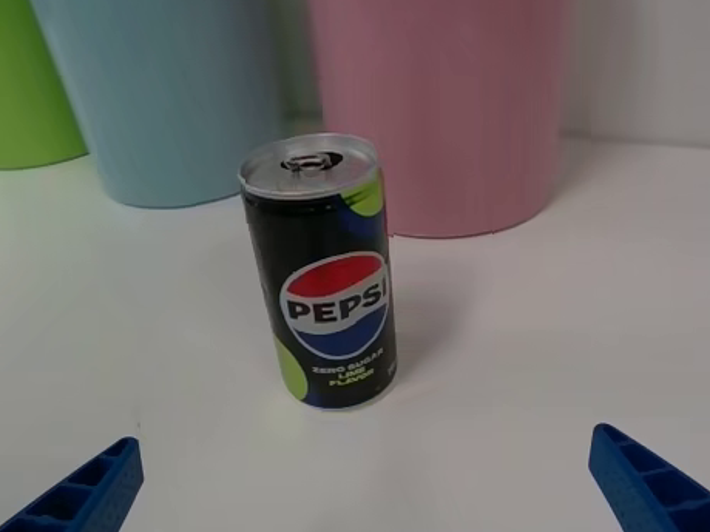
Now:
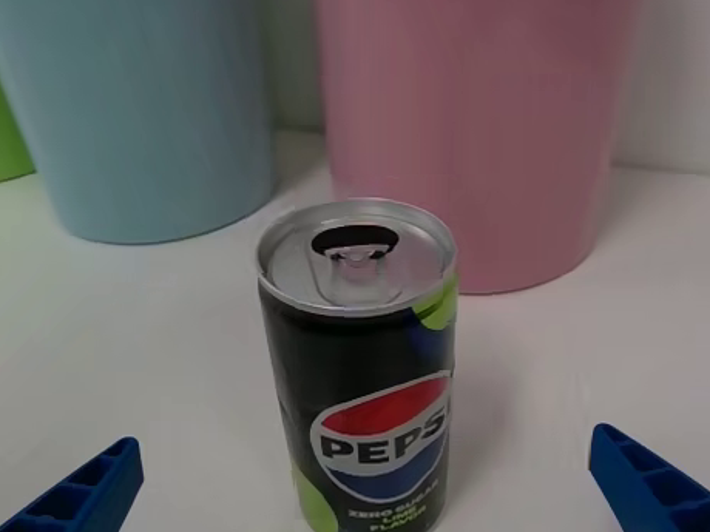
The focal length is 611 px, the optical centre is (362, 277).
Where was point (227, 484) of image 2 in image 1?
[229, 369]
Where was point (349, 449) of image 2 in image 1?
[307, 310]
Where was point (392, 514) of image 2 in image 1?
[345, 371]
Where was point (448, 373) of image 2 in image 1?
[381, 258]
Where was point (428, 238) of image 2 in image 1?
[363, 156]
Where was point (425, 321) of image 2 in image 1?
[353, 207]
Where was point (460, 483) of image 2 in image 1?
[409, 366]
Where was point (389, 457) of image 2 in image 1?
[337, 317]
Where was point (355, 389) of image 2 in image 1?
[306, 258]
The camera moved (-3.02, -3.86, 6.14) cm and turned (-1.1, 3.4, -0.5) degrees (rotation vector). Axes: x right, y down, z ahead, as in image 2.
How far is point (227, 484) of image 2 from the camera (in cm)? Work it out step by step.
In image 1: (229, 369)
Lens distortion: small
Without the rotation = (229, 369) rotated by (1.1, -3.4, 0.5) degrees = (190, 357)
Parallax in y = 357 − 484 = -127 px
Pixels from centre = 357 − 277 = 80 px
Depth = (focal length × move down − pixels from centre × move ahead) ÷ parallax = (611 × (-3.86) − 80 × 6.14) ÷ (-127) = (-2358.46 − 491.2) ÷ (-127) = -2849.66 ÷ (-127) = 22.4 cm
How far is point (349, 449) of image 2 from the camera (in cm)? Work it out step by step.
In image 1: (307, 310)
Lens distortion: small
Without the rotation = (307, 310) rotated by (1.1, -3.4, 0.5) degrees = (270, 298)
Parallax in y = 298 − 449 = -151 px
Pixels from centre = 298 − 277 = 21 px
Depth = (focal length × move down − pixels from centre × move ahead) ÷ parallax = (611 × (-3.86) − 21 × 6.14) ÷ (-151) = (-2358.46 − 128.94) ÷ (-151) = -2487.4 ÷ (-151) = 16.5 cm
